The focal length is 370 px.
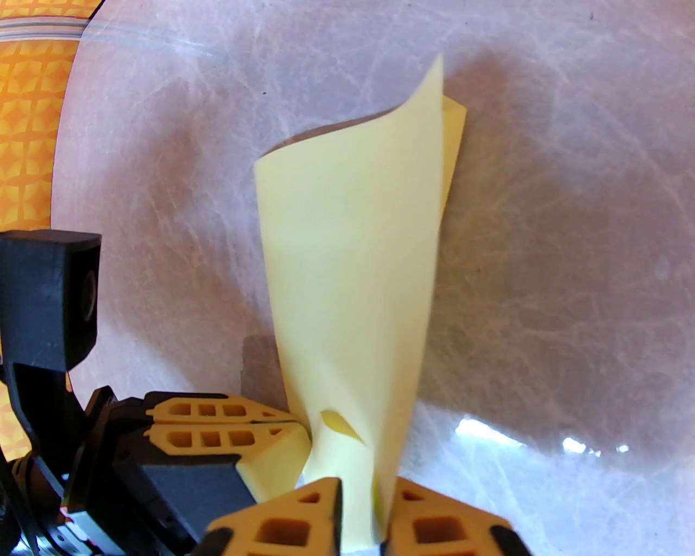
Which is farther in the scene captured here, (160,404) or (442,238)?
(160,404)

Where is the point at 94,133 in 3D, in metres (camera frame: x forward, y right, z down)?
(0.244, -0.245, -0.155)

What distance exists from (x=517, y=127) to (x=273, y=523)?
0.117 metres

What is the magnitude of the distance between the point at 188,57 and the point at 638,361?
0.803 feet

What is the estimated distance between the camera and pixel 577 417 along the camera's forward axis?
8.8 centimetres

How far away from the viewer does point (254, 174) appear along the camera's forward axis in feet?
0.452

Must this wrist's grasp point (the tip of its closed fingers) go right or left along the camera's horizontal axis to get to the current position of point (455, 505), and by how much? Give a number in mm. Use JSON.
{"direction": "right", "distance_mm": 21}

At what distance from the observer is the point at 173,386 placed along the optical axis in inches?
8.18

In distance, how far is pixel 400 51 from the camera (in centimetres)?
9.7

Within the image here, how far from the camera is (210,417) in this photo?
130 mm

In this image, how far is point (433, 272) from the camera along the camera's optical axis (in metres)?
0.105

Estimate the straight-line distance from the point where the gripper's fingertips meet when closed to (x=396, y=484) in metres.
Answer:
0.012

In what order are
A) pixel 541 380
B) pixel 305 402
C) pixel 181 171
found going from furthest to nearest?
1. pixel 181 171
2. pixel 305 402
3. pixel 541 380

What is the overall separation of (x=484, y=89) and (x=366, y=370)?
3.80 inches

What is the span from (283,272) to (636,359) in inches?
4.88

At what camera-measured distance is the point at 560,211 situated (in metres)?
0.083

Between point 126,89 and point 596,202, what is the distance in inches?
11.92

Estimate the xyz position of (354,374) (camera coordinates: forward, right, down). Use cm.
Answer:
(12.4, 0.0, 2.6)

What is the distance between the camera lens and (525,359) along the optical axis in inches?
3.76

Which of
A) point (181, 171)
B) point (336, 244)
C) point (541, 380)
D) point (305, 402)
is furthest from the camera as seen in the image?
point (181, 171)

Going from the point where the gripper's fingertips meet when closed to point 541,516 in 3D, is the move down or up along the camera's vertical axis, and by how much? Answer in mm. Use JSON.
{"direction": "down", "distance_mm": 28}

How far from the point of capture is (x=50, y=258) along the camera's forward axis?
76 millimetres

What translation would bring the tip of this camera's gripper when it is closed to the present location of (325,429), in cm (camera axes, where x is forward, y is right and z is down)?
(4.3, -1.3, 0.1)

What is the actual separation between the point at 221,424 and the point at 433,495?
8.6 cm

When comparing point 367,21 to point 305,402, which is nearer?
point 367,21

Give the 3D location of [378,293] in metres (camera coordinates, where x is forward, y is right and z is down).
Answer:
(0.113, 0.008, -0.002)

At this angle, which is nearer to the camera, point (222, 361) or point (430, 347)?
point (430, 347)
